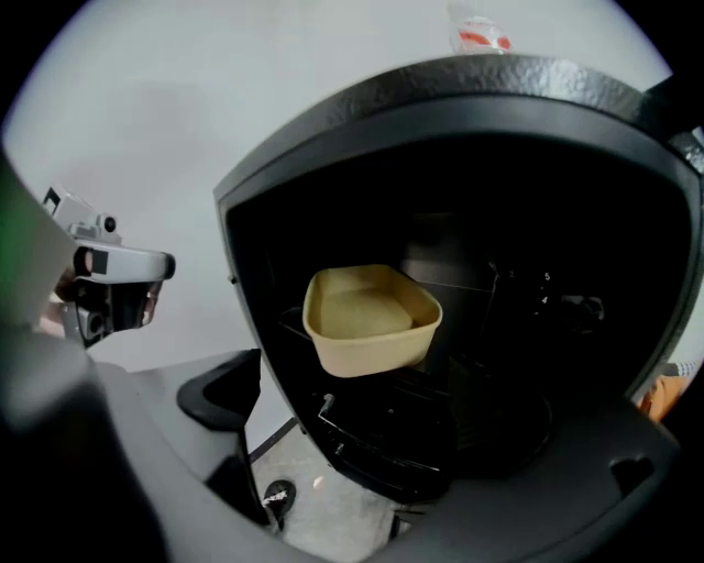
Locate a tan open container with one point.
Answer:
[369, 320]

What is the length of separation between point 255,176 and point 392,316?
188 mm

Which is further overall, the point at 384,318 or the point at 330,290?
the point at 330,290

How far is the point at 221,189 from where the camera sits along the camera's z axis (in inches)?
5.29

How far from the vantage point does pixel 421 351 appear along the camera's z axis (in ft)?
0.388

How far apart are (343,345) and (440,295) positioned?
0.321 m

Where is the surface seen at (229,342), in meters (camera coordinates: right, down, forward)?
(-0.409, 0.213, 0.455)

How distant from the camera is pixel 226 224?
0.148 metres

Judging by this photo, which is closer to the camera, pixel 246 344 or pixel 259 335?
pixel 259 335

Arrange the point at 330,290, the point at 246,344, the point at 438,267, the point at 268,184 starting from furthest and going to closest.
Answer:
the point at 246,344 > the point at 438,267 > the point at 330,290 > the point at 268,184

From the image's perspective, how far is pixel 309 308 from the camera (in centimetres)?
14.6

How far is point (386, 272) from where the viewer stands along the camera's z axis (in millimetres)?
239

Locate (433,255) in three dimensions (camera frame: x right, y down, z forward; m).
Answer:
(0.175, -0.049, 0.336)

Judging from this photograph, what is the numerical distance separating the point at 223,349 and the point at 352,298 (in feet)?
1.682

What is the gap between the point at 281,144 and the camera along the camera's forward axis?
7.6 centimetres

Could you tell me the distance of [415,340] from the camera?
0.354 feet

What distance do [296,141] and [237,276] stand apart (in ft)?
0.524

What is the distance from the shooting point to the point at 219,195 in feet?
0.463
